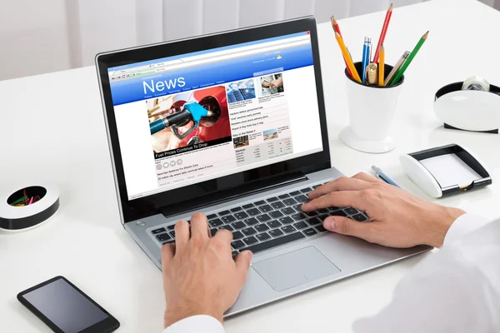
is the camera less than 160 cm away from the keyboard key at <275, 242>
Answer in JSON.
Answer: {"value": true}
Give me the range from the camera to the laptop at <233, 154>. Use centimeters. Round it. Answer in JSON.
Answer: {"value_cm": 126}
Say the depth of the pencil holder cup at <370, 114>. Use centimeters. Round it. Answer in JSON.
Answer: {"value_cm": 137}
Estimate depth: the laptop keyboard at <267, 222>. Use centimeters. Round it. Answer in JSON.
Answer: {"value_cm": 122}
